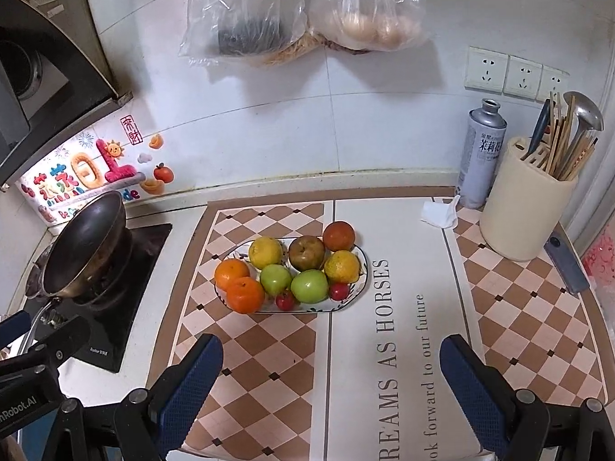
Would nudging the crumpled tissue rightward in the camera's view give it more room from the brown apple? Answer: yes
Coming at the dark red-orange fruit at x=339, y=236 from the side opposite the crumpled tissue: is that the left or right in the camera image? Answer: left
